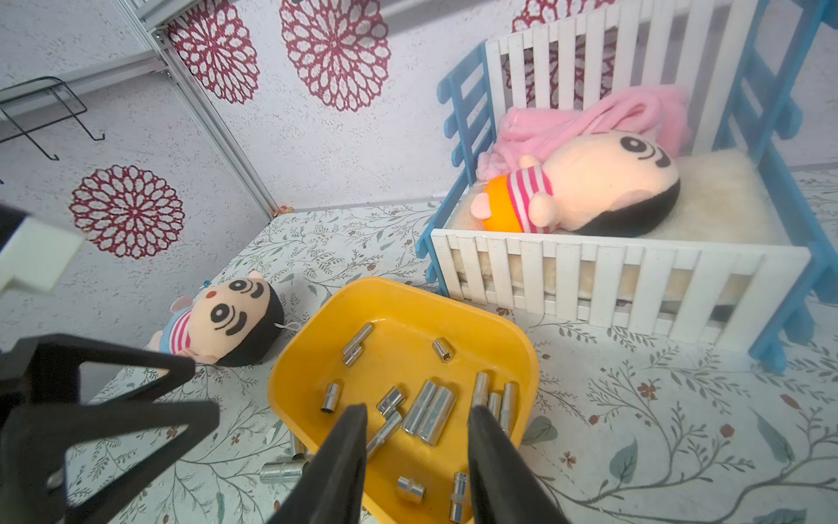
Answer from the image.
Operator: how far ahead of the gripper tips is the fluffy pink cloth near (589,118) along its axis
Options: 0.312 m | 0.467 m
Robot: 0.312 m
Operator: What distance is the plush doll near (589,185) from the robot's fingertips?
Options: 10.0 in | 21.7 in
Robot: 10.0 in
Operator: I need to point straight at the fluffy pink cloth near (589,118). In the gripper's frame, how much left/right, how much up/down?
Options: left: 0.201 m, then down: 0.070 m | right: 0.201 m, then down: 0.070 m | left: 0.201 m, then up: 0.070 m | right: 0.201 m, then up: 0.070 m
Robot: right: 0.201 m, then up: 0.070 m
